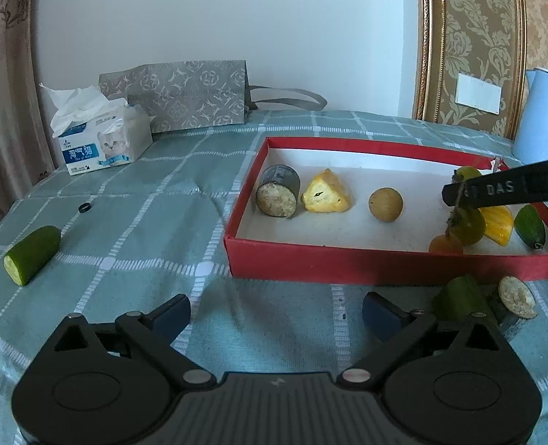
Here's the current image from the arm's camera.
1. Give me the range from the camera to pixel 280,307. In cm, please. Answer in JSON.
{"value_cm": 15.6}
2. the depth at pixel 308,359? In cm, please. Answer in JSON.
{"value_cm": 12.8}
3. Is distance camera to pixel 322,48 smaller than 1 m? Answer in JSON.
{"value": true}
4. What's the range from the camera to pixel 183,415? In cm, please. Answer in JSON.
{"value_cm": 4.4}
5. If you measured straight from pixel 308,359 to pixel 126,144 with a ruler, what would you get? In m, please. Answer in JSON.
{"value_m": 0.361}
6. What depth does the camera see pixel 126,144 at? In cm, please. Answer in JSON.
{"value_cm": 33.8}
